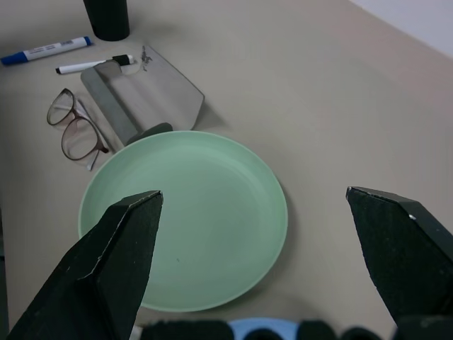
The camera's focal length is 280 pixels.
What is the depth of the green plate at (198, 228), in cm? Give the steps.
True span ≈ 17.4 cm
Endpoints: (125, 147), (251, 287)
Apparent span = sqrt((251 - 125)^2 + (287 - 147)^2) = 188 px
Distance from the camera = focal length * true span / apparent span = 280 * 17.4 / 188 = 25.9 cm
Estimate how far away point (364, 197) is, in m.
0.091
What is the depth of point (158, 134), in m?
0.290
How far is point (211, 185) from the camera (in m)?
0.279
